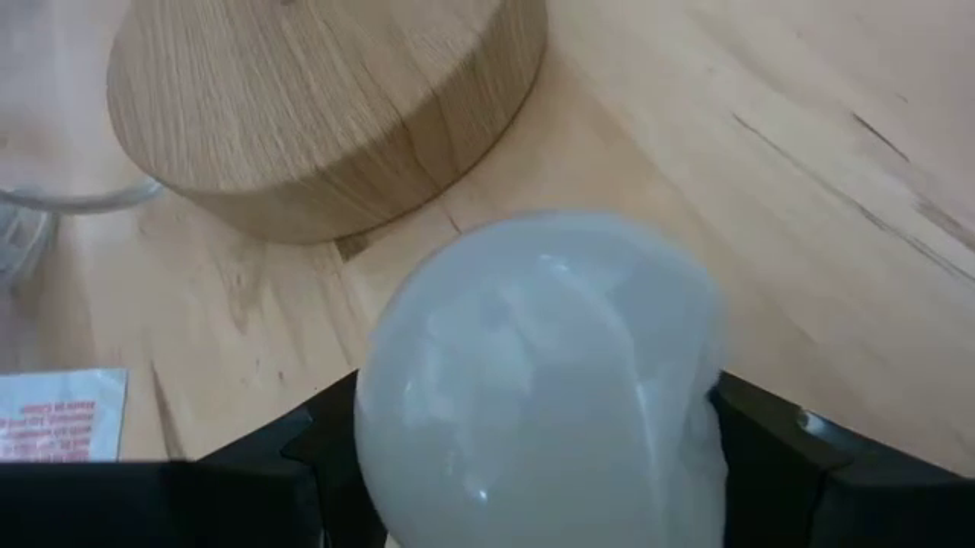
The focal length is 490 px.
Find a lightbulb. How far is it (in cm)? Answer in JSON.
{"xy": [537, 379], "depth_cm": 6.9}
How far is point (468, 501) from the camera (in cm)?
6.5
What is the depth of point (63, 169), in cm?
18.9
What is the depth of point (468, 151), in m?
0.143
